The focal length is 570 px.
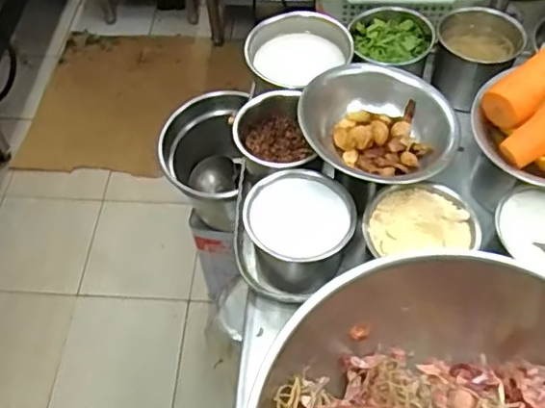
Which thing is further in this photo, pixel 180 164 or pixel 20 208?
pixel 20 208

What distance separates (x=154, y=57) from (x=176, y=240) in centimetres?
78.3

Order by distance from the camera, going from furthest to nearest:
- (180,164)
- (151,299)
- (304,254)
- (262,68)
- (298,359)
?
(151,299) > (180,164) > (262,68) > (304,254) > (298,359)

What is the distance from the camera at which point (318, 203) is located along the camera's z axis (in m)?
0.540

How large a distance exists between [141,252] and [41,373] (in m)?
0.398

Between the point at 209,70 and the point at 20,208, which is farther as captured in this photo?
the point at 209,70

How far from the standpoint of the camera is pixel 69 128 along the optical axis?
1889 millimetres

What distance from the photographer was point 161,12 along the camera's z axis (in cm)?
225.4

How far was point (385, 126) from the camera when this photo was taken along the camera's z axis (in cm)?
55.0

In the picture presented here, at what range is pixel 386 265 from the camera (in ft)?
1.508

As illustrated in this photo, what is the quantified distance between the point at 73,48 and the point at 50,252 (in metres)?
0.838

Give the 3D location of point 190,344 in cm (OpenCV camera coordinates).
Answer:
(-21.0, 35.9, 145.9)

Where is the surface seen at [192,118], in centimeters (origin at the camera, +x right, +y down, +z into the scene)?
(-15.8, -16.8, 112.8)

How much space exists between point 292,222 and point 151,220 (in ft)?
3.845

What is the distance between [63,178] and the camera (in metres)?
1.795

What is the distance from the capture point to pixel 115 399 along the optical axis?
1399mm

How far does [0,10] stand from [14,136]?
1.376 ft

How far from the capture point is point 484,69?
664 mm

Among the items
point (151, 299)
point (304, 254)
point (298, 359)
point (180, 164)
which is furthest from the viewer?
point (151, 299)

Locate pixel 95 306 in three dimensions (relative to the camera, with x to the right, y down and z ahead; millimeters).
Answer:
(-476, 276, 1542)

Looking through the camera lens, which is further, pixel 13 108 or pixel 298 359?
pixel 13 108

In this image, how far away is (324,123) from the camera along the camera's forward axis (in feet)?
1.827

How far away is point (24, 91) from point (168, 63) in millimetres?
494
